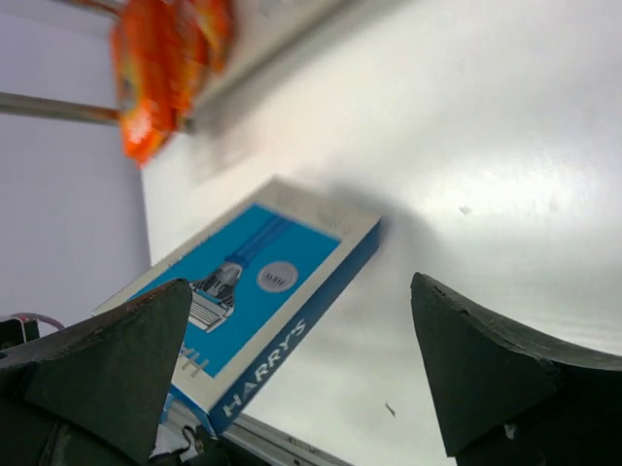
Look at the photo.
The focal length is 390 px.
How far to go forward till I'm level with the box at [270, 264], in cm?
Around 8.3 centimeters
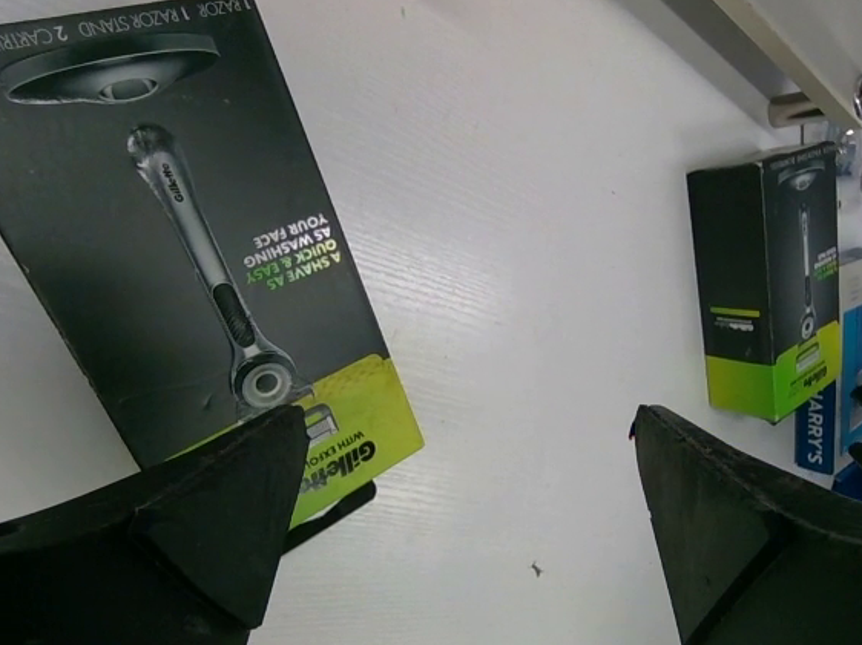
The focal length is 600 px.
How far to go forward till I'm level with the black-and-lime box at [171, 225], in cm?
Around 6.7 centimeters
